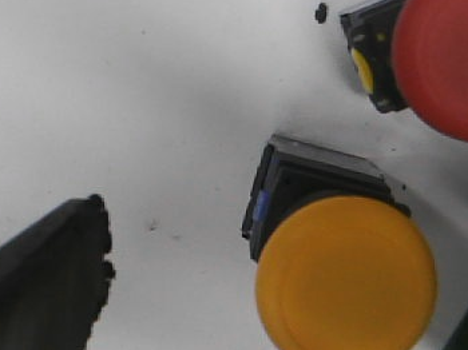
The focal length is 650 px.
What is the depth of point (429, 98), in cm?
13.4
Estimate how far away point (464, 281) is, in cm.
21.8
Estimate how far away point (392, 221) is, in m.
0.136
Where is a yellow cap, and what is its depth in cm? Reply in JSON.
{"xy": [346, 281], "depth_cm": 13.5}
